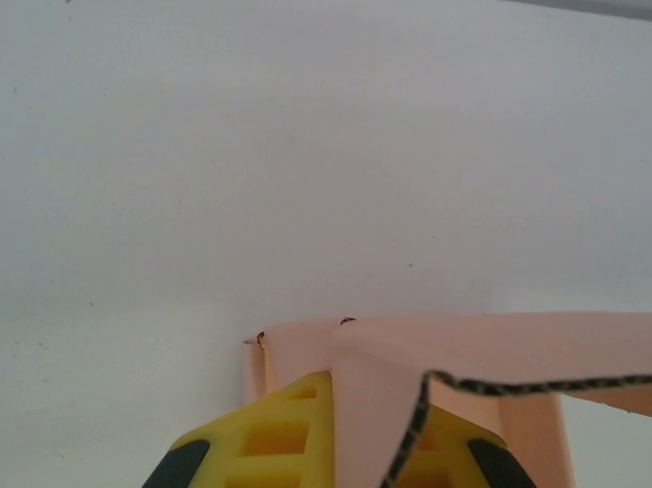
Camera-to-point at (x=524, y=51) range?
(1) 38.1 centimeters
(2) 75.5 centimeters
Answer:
1
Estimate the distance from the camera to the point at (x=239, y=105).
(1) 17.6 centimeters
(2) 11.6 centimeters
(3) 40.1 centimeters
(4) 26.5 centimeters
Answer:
4
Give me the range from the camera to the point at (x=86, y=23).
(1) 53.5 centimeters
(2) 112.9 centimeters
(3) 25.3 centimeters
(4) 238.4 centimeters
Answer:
3
